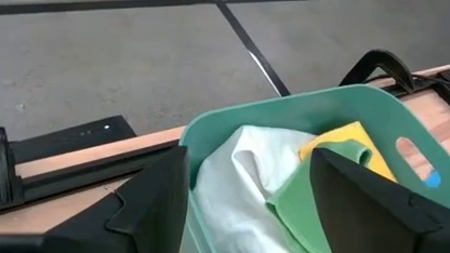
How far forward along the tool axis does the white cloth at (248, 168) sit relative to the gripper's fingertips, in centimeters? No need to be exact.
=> 15 cm
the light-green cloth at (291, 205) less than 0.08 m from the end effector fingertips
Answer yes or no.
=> no
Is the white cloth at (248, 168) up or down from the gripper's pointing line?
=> down
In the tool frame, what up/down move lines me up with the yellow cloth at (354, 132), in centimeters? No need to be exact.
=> down by 10 cm
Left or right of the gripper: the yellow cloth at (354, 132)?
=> right
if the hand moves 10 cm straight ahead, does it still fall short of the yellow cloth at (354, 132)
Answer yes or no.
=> yes
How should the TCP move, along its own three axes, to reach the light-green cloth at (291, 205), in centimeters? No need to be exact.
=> right by 5 cm; down by 12 cm; forward by 14 cm
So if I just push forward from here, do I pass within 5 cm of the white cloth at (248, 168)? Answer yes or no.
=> no
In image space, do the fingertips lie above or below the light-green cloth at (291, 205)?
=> above
